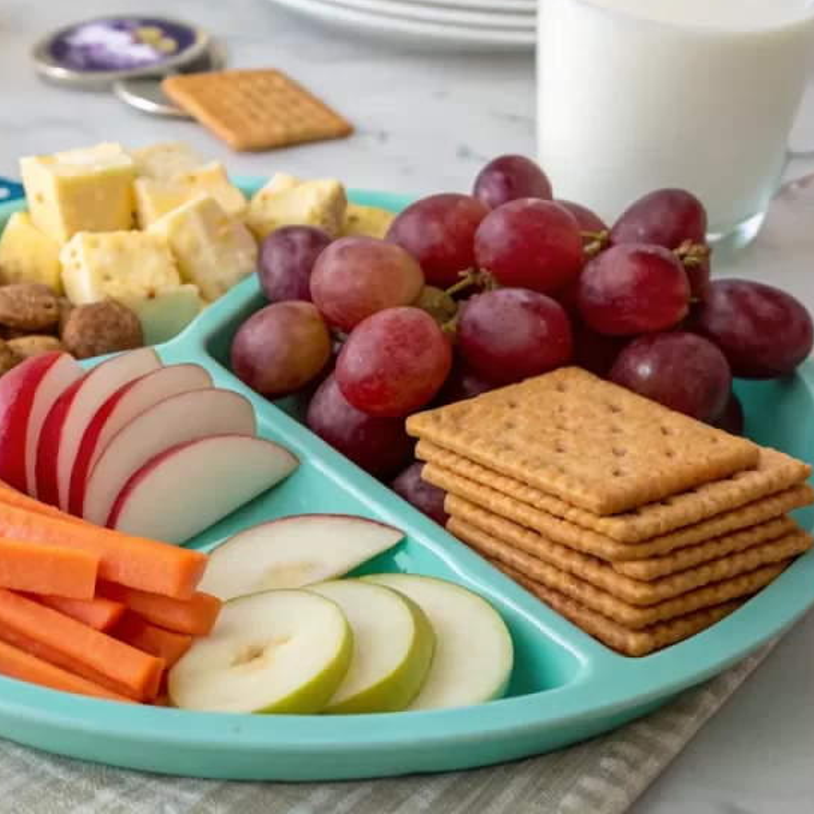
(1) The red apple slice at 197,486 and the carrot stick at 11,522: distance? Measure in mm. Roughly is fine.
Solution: ~60mm
